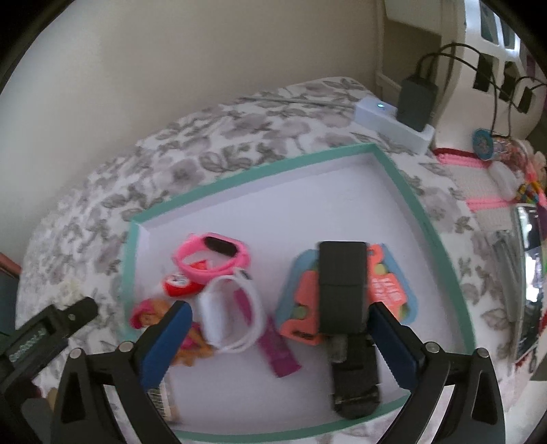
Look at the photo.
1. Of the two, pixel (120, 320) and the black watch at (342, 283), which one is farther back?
pixel (120, 320)
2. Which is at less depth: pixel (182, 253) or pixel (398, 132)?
pixel (182, 253)
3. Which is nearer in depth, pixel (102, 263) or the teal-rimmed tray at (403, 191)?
the teal-rimmed tray at (403, 191)
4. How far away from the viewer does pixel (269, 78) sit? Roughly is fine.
0.35 m
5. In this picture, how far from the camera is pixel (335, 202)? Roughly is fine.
0.20 m
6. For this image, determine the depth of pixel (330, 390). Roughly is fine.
0.13 m
